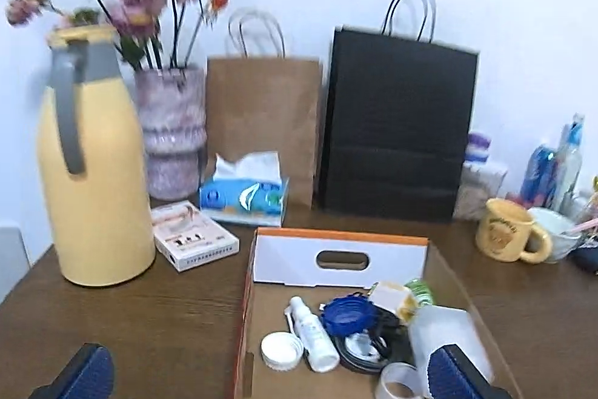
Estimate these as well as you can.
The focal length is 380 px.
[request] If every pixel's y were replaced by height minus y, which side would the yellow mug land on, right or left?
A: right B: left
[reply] A: right
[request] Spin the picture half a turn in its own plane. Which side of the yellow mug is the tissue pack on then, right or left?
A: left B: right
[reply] B: right
